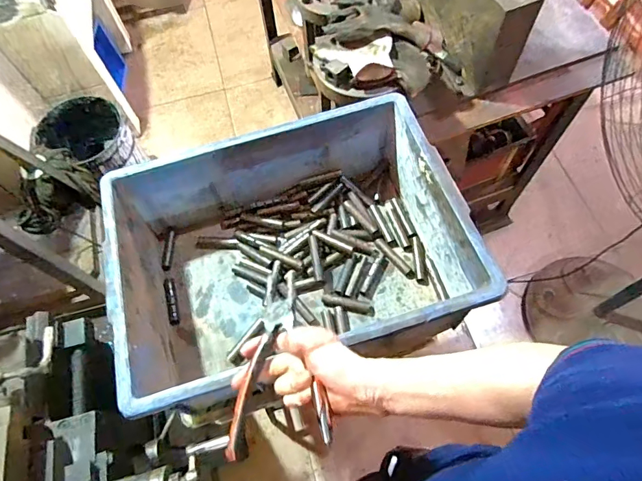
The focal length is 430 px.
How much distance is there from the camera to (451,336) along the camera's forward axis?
4.824 feet

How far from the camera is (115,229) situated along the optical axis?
598 millimetres

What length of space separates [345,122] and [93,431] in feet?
1.783

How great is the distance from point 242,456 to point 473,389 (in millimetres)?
1115

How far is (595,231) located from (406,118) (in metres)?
1.235

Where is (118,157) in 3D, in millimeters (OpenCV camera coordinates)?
(-697, -285, 1482)

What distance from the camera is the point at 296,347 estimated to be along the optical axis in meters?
0.405

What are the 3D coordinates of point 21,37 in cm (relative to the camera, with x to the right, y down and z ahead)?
(-97.3, -65.9, 139.6)

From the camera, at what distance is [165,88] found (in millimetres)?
2041

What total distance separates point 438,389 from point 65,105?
63.57 inches

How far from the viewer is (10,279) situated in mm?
1325

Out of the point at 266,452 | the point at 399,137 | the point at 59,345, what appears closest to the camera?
the point at 59,345

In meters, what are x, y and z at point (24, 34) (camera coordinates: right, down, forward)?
(-0.962, -0.671, 1.395)

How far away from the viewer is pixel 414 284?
2.320 ft

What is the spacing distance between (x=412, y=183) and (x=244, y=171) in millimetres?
276

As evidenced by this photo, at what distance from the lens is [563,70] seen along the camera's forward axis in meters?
1.004

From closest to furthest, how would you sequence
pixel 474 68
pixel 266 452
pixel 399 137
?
pixel 399 137 → pixel 474 68 → pixel 266 452

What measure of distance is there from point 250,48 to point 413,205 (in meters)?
1.749

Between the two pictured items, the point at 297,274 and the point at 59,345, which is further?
the point at 297,274

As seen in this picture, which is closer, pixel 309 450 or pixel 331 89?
pixel 331 89

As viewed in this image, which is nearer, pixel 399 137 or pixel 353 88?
pixel 399 137

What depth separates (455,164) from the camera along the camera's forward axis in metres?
1.251

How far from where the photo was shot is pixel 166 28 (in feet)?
7.316
